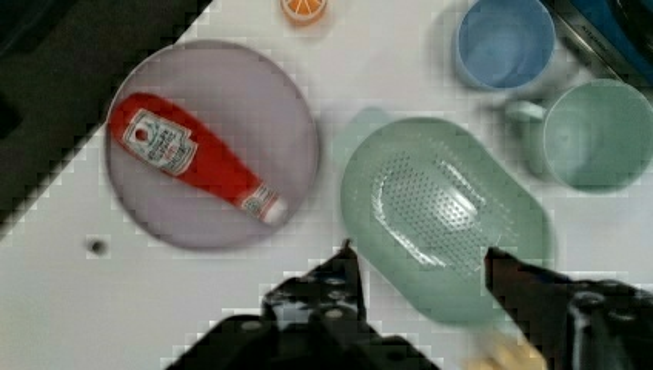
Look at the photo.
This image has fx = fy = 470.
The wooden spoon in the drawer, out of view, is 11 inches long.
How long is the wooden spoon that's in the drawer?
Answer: 11 inches
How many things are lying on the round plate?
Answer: Just one
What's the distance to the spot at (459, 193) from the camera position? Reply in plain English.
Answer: Roughly 55.4 centimetres from the viewpoint.
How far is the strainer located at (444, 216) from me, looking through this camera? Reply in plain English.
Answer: Around 55.3 centimetres.
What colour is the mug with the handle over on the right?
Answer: The mug is a pale green.
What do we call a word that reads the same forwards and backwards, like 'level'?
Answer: A word like that is called a palindrome.
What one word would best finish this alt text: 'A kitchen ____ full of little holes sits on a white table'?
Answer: Strainer
